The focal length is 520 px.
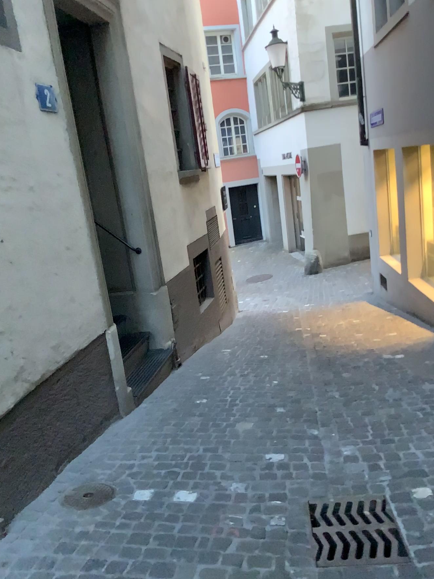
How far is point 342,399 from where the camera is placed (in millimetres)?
3915

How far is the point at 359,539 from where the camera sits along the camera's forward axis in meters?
2.18

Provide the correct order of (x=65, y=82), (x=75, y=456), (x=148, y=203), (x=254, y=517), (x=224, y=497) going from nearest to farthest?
(x=254, y=517) → (x=224, y=497) → (x=75, y=456) → (x=65, y=82) → (x=148, y=203)

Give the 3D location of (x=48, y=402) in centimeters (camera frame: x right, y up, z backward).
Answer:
(-94, -63, -291)

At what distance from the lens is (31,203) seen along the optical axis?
290 centimetres

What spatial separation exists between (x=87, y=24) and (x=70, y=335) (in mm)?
2684

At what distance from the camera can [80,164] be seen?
3.65 m

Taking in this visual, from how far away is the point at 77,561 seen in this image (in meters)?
2.15

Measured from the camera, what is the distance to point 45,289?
2982 millimetres

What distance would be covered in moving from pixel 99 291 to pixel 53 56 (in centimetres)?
156

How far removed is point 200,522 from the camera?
240 cm

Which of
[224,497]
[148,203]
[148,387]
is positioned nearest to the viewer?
[224,497]

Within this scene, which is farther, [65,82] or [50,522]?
[65,82]

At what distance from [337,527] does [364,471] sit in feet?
1.78

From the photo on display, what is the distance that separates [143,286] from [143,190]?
90cm

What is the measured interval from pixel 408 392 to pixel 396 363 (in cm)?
74

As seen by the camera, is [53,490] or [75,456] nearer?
[53,490]

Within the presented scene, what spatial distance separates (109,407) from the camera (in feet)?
12.3

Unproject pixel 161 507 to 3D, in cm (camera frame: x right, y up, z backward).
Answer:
(-27, -106, -254)

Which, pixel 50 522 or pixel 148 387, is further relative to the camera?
pixel 148 387

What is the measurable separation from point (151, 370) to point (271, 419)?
1.45 meters

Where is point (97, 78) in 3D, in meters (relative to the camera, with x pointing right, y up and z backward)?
(-1.04, 1.84, -4.52)

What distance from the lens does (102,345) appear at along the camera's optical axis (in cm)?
367
